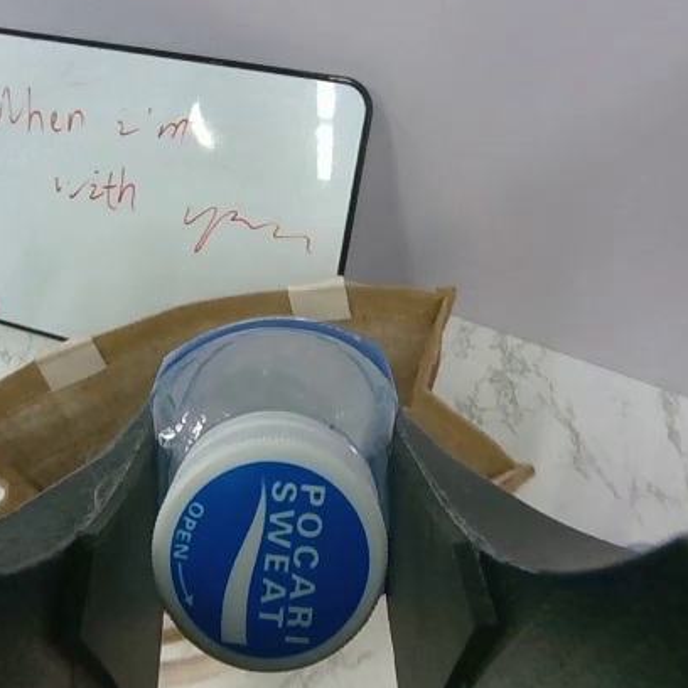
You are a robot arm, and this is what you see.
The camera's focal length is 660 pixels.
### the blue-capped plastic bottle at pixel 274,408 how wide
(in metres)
0.033

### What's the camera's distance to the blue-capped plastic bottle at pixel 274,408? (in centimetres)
11.2

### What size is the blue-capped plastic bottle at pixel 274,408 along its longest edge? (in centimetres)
6.1

